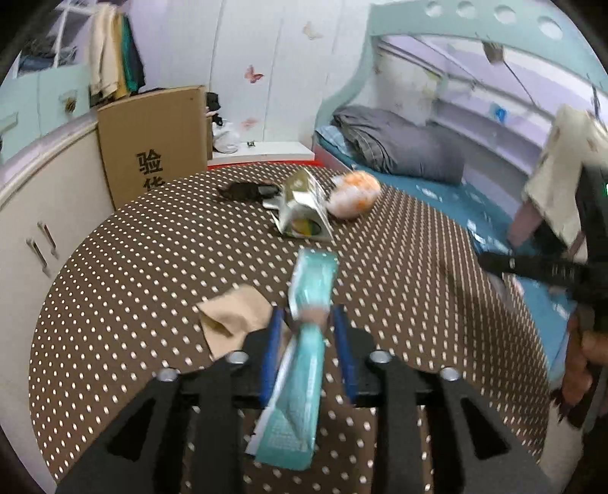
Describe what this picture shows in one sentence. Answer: A black gripper is over a brown table with white polka dots that holds a teal wrapper and other crumpled items, with a cardboard box and a bed in the background.
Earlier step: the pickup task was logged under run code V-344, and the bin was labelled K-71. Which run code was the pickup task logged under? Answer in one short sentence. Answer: The pickup task was logged under run code V-344.
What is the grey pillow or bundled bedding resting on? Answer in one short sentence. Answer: It is on the bed with the blue bedding.
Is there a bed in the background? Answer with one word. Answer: Yes
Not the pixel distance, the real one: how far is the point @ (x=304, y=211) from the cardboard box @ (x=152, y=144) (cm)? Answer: About 84.0 centimetres
